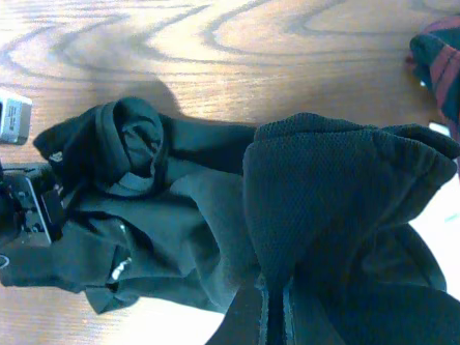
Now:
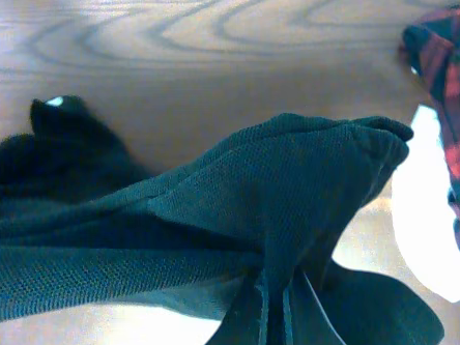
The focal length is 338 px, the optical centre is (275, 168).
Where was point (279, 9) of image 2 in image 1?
[274, 16]
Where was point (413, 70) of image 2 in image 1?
[423, 85]
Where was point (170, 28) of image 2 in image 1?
[156, 36]
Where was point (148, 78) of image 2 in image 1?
[133, 91]
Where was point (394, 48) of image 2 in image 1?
[400, 59]
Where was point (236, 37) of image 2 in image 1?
[228, 46]
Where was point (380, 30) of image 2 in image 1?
[385, 38]
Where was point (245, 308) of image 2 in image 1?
on the gripper
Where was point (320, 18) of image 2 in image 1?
[319, 25]
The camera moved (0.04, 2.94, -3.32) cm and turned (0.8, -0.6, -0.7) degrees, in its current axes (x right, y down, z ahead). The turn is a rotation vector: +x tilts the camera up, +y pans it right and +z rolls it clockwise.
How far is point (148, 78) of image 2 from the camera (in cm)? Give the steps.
Same point in image 1: (133, 91)
Lens distortion: small
Corrected for the turn = (133, 91) rotated by (-0.8, 0.6, 0.7) degrees = (138, 95)
Disparity in y = 95 - 78 = 17 px
Pixels from centre = 95 - 168 = -73 px
Depth = (focal length * move down - pixels from centre * move ahead) / disparity = (338 * 2.94 - (-73) * (-3.32)) / 17 = (993.72 - 242.36) / 17 = 751.36 / 17 = 44.2 cm
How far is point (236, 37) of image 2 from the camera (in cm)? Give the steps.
Same point in image 1: (228, 46)
Lens distortion: small
Corrected for the turn = (228, 46) rotated by (-0.8, 0.6, 0.7) degrees = (233, 51)
Disparity in y = 51 - 37 = 14 px
Pixels from centre = 51 - 168 = -117 px
Depth = (focal length * move down - pixels from centre * move ahead) / disparity = (338 * 2.94 - (-117) * (-3.32)) / 14 = (993.72 - 388.44) / 14 = 605.28 / 14 = 43.2 cm
